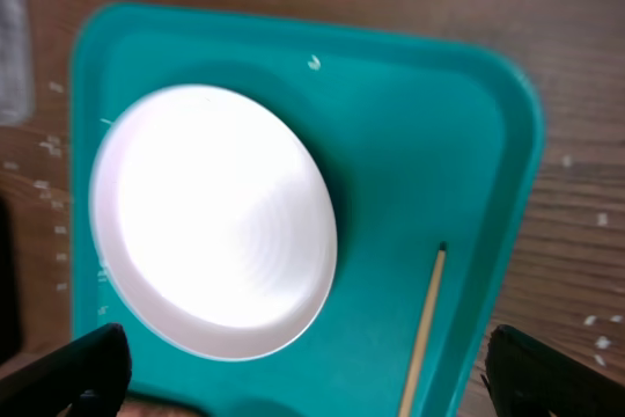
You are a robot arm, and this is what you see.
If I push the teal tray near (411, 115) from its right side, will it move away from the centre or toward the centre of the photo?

Toward the centre.

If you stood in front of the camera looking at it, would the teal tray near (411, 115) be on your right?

No.

